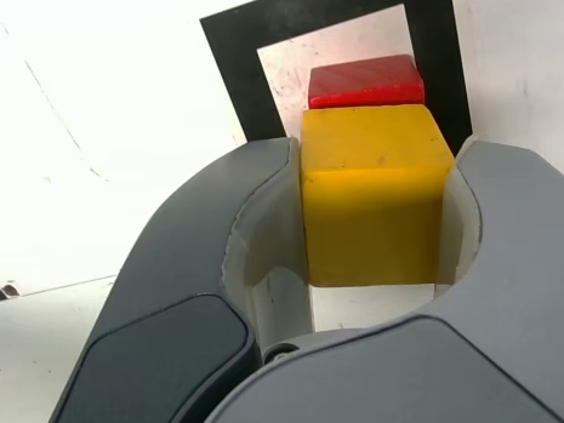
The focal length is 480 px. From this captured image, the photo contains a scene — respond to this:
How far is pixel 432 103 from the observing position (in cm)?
19.9

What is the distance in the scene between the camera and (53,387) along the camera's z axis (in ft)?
1.052

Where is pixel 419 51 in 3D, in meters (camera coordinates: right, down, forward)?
(0.056, -0.065, 0.188)

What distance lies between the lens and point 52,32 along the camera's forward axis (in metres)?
0.196

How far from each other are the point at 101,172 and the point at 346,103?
0.437ft

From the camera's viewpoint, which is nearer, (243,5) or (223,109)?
(243,5)

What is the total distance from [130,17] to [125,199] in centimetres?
8.8

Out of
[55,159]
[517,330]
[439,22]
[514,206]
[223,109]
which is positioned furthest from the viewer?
[55,159]

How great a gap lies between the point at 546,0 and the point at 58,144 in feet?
0.716

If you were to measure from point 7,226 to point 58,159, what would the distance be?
0.178 ft

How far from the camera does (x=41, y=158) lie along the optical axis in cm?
22.8

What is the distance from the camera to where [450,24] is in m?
0.181

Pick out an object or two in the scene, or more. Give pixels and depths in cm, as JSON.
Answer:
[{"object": "red cube", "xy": [366, 81], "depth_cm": 16.1}]

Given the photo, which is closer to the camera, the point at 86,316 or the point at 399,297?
the point at 399,297

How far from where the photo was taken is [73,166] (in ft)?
0.752

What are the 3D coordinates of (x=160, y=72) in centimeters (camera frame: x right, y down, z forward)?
(-5.2, -6.0, 20.1)

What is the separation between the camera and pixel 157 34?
0.193m

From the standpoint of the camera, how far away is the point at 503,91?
193mm
